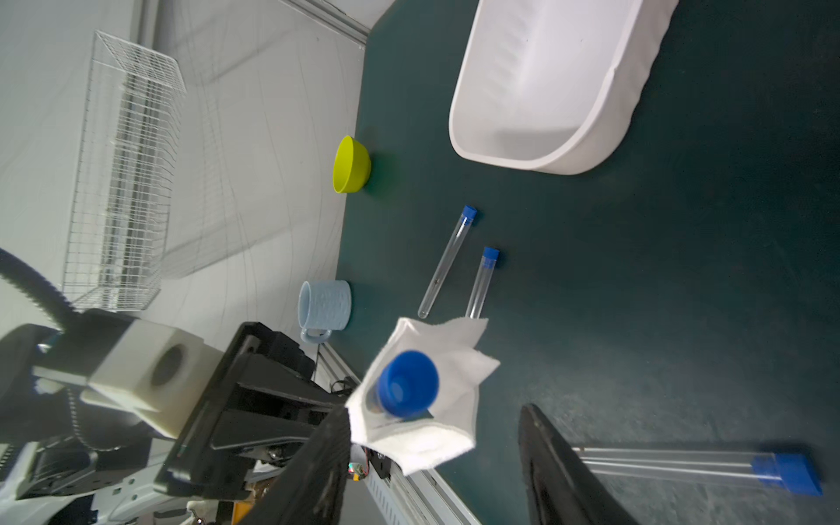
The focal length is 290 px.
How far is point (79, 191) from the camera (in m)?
0.487
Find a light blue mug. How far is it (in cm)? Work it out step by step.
Location: (325, 296)
Edges: (298, 312), (350, 312)
Size in pixels = 350 − 298 = 52 px
True size ≈ 10.9 cm
Depth = focal length × true size ÷ size in pixels = 290 × 10.9 ÷ 52 = 60.8 cm
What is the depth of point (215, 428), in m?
0.171
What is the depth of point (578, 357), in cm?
24.0
